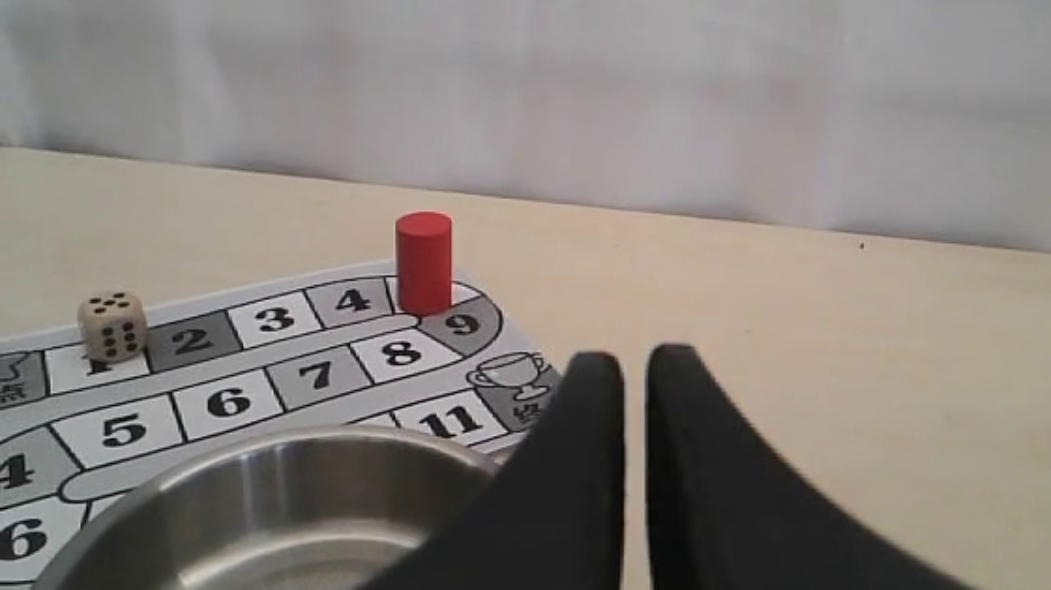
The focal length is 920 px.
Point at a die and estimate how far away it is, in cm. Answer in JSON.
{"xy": [113, 328], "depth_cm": 49.0}
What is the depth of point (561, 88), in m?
0.694
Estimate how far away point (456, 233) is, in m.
0.670
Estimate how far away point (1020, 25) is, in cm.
64.4
